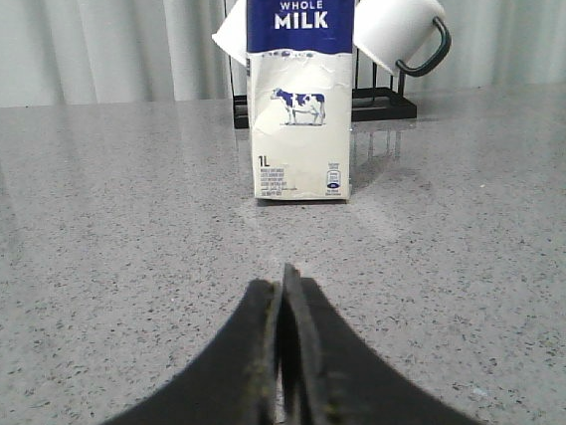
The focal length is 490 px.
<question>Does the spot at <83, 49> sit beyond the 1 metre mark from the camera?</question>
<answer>no</answer>
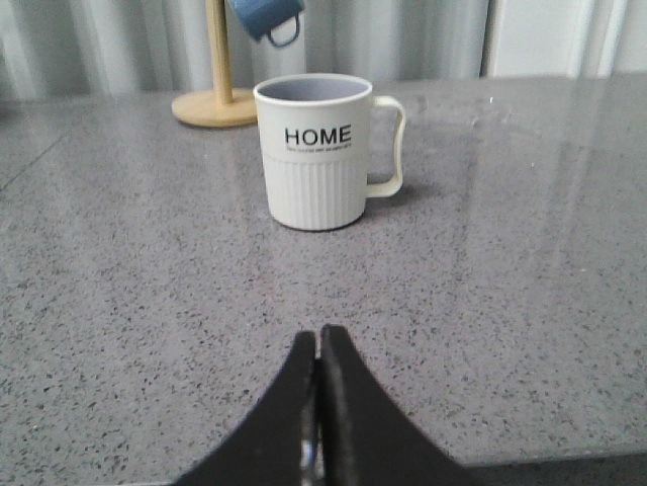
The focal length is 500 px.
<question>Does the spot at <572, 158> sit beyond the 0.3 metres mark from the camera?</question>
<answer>yes</answer>
